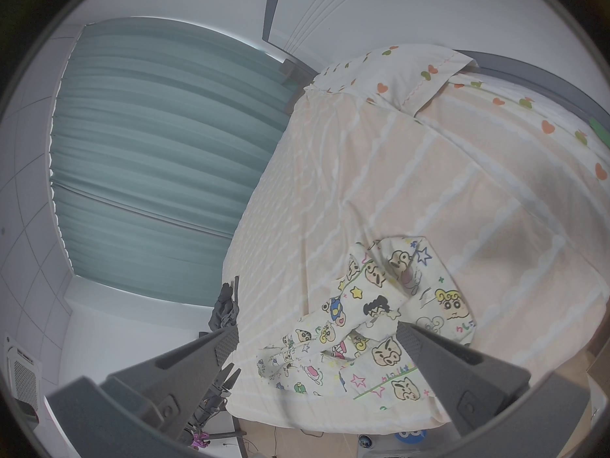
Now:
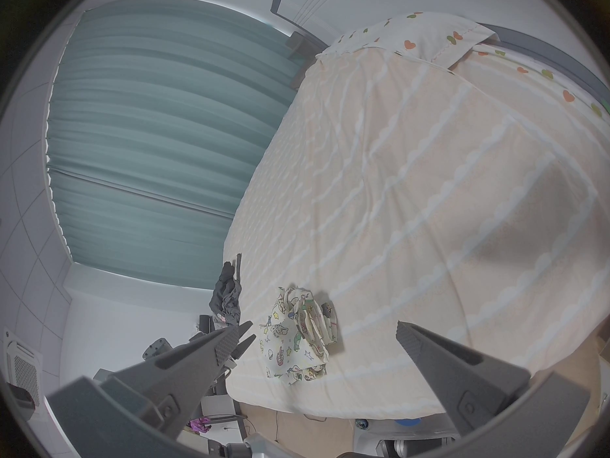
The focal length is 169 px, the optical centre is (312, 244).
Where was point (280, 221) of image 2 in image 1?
[272, 251]
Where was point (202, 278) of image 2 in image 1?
[202, 295]
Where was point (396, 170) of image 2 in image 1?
[365, 218]
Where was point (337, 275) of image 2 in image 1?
[318, 307]
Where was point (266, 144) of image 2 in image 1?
[262, 169]
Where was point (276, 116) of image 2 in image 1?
[272, 141]
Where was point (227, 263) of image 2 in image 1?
[226, 285]
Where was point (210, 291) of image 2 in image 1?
[210, 309]
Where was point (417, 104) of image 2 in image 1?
[385, 155]
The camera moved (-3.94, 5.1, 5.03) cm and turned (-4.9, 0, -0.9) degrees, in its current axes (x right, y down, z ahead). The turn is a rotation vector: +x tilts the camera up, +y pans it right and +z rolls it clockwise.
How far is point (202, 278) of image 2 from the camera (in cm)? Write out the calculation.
In image 1: (202, 295)
Lens distortion: too large to triangulate
Estimated depth ≈ 233.5 cm
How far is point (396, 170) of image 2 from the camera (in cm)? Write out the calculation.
In image 1: (365, 218)
Lens distortion: too large to triangulate
Estimated depth ≈ 24.9 cm
